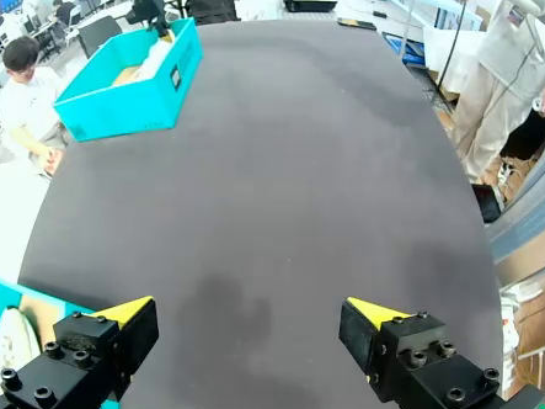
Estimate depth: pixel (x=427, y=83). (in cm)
186.7 cm.
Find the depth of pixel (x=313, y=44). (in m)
I'd say 0.723 m.
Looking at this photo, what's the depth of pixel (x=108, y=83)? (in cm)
Close to 64.2 cm.
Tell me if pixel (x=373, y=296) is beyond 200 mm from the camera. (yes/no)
yes
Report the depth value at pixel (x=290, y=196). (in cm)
43.4 cm, roughly.
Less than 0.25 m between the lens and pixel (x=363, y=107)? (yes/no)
no
